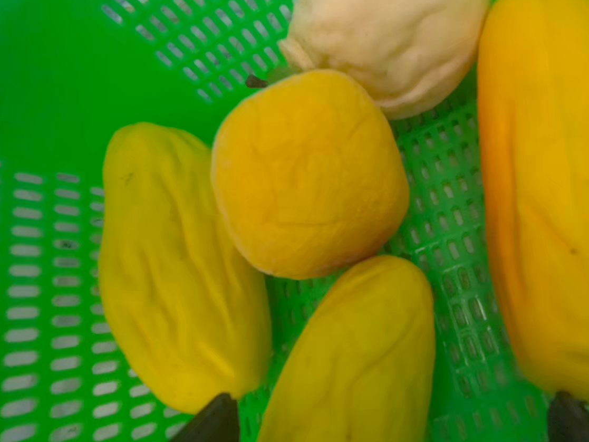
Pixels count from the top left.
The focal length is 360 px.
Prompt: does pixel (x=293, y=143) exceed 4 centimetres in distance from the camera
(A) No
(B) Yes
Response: B

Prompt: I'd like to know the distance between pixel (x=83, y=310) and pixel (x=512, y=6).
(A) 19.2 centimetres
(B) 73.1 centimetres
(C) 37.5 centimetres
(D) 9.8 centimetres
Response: A

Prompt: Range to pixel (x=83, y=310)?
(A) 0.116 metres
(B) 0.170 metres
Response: B

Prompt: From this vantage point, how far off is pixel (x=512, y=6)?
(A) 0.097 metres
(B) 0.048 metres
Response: A

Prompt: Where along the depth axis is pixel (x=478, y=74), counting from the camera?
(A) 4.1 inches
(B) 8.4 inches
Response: A

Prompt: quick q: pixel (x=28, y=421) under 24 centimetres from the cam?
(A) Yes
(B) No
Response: A

